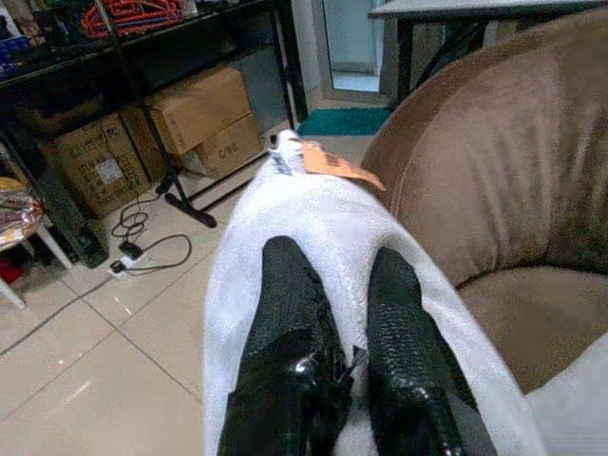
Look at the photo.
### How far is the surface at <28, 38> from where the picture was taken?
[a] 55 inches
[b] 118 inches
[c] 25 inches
a

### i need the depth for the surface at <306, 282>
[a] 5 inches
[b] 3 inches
b

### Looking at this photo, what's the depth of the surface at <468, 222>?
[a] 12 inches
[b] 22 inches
b

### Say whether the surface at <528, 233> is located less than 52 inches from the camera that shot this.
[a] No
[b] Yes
b

